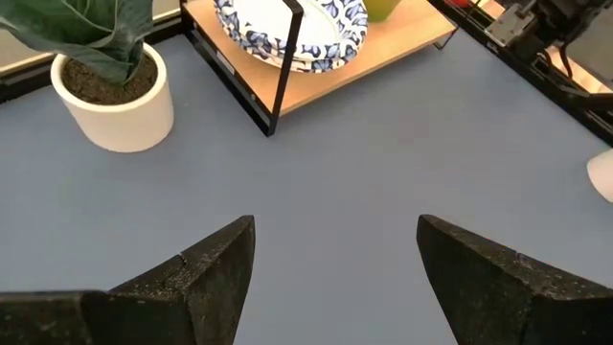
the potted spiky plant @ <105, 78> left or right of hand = left
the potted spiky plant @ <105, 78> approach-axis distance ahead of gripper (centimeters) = 19.1
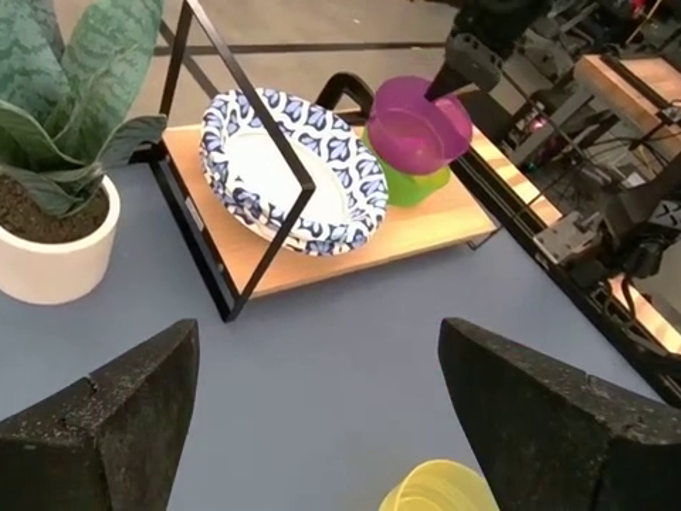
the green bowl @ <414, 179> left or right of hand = right
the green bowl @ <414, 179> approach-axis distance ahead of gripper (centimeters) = 42.4
